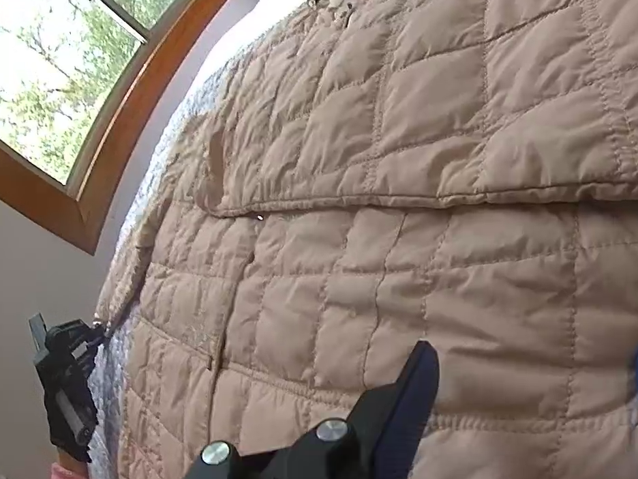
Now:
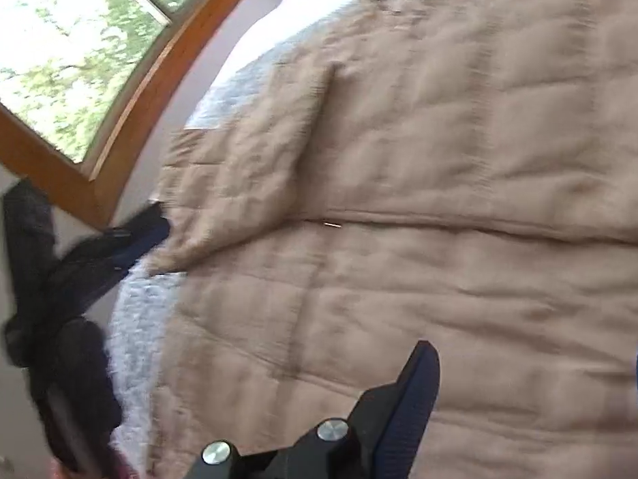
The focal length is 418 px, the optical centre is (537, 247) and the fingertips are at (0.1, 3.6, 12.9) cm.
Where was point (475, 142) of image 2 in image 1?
[370, 120]
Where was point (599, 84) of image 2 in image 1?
[492, 48]
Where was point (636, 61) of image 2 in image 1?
[531, 19]
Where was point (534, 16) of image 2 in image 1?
out of view
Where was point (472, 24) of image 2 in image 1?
[385, 8]
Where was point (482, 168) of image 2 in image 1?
[374, 145]
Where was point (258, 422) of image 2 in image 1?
[197, 414]
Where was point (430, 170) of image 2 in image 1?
[328, 153]
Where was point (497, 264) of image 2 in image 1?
[384, 240]
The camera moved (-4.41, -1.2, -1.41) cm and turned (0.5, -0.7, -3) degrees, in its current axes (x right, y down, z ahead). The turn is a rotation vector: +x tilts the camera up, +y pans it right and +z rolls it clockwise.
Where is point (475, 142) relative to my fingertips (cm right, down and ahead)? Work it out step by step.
Match in image 1: (370, 120)
Lens distortion: too large to triangulate
Depth by eye ~ 19.6 cm
Right of the camera ~ -3.0 cm
Down from the camera ~ -5.1 cm
From the fingertips = (right, down, depth) - fingertips = (-3.0, -5.1, 19.6) - (0.1, 3.6, 12.9) = (-3.1, -8.7, 6.7) cm
Between the fingers? no
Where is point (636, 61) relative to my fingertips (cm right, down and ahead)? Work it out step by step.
Match in image 1: (531, 19)
Lens distortion: too large to triangulate
Depth by eye ~ 17.8 cm
Right of the camera ~ 4.6 cm
Down from the camera ~ -8.7 cm
From the fingertips = (right, down, depth) - fingertips = (4.6, -8.7, 17.8) - (0.1, 3.6, 12.9) = (4.5, -12.3, 4.9) cm
Between the fingers? no
